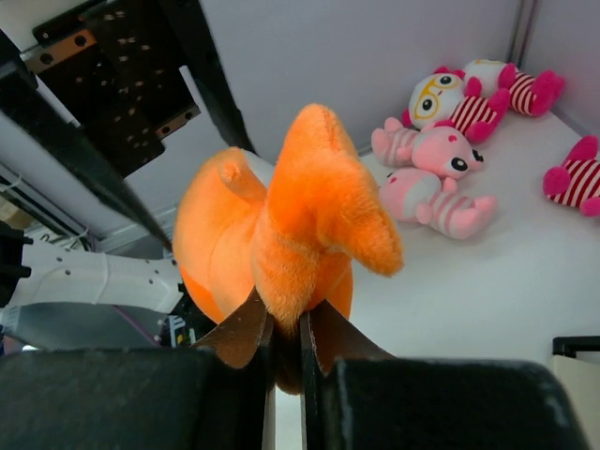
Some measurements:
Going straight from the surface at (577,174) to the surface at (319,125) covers 63 centimetres.
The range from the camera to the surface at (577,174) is 57 centimetres.
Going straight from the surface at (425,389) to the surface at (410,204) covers 60 centimetres.
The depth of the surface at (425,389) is 3 centimetres.
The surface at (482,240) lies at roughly 61 centimetres from the camera.
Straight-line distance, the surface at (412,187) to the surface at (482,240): 15 centimetres.
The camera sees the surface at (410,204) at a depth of 61 centimetres.
